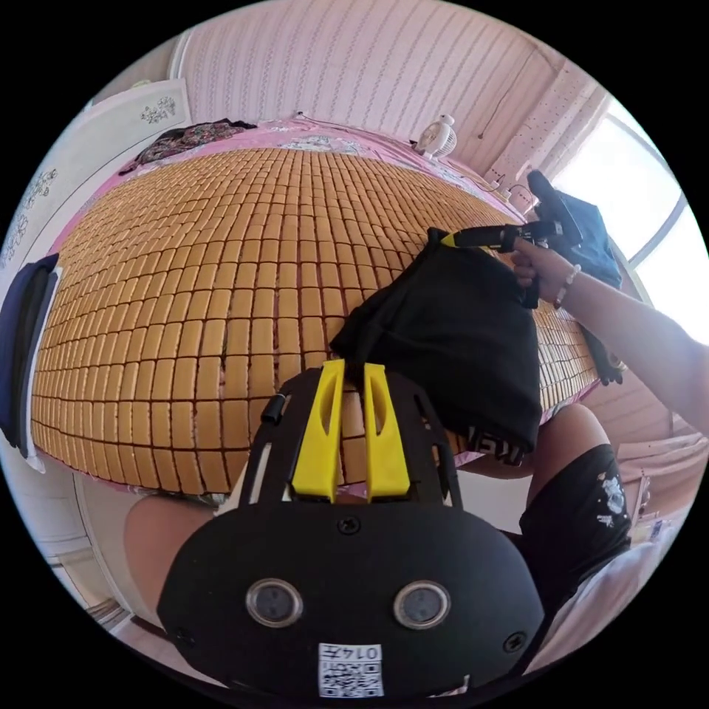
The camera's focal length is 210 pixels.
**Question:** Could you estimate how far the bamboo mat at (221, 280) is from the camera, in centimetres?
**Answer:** 18.6 cm

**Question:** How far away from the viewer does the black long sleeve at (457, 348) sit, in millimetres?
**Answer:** 197 mm

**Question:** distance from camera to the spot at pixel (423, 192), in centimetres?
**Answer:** 44.8 cm

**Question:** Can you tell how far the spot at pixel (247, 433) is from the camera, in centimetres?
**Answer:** 14.2 cm

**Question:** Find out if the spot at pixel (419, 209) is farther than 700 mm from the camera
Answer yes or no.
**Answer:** no

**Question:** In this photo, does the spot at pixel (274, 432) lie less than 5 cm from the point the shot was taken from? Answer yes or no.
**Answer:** no

